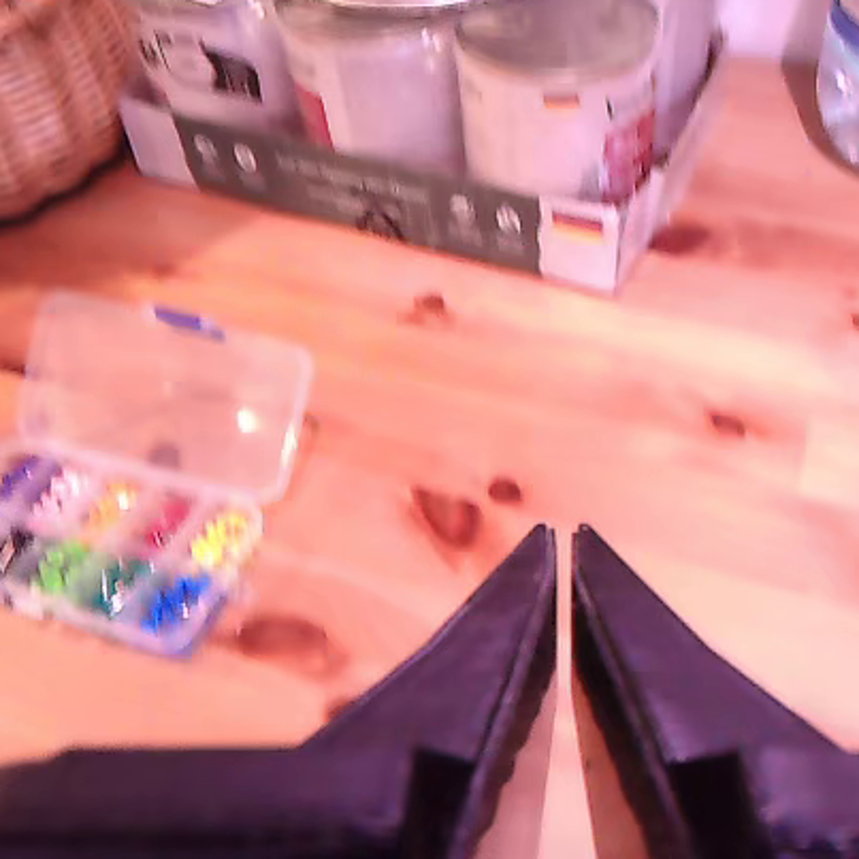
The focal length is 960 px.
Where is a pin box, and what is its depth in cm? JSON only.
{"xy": [114, 523], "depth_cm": 38.8}
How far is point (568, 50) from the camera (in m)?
0.444
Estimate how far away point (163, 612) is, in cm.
35.9
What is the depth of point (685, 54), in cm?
50.1
